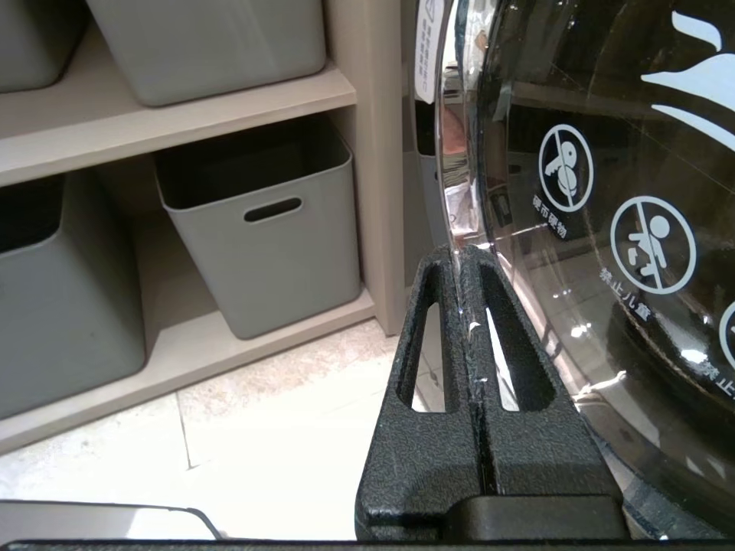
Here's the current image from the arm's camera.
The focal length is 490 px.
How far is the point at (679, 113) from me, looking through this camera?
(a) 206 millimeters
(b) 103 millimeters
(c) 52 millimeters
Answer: (a) 206 millimeters
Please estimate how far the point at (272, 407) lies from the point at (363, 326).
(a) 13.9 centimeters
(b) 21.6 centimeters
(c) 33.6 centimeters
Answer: (b) 21.6 centimeters
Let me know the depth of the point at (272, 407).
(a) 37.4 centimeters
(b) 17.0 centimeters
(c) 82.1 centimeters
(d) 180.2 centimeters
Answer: (c) 82.1 centimeters
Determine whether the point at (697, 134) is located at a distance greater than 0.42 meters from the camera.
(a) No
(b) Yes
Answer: (a) No
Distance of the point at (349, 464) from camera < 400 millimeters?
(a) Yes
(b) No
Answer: (b) No
